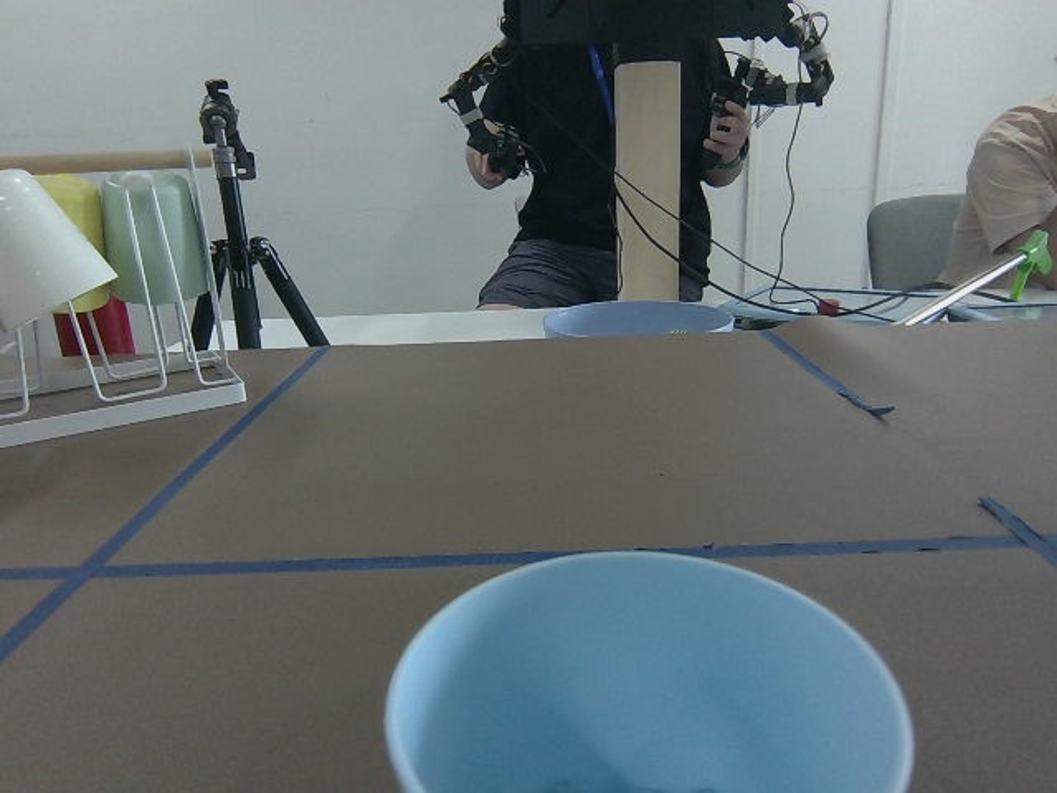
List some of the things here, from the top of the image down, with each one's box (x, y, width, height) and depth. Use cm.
- black tripod: [192, 79, 137, 271]; 82.8 cm
- white dish rack: [0, 150, 246, 298]; 57.8 cm
- white cup: [0, 170, 116, 162]; 46.6 cm
- yellow cup: [36, 173, 75, 139]; 52.0 cm
- gray chair: [867, 193, 96, 98]; 182.9 cm
- light blue bowl: [543, 301, 190, 36]; 88.4 cm

